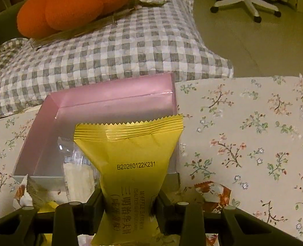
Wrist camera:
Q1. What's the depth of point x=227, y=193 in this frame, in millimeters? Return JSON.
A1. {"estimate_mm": 235}

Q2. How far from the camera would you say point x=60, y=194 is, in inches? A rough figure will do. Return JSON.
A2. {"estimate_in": 12}

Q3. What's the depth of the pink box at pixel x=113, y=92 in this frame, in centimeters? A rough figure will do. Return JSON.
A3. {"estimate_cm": 40}

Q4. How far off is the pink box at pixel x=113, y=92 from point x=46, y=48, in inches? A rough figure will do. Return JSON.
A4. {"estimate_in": 10}

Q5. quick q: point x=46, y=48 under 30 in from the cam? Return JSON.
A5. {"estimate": true}

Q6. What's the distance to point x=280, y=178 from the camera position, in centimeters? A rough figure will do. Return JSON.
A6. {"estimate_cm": 25}

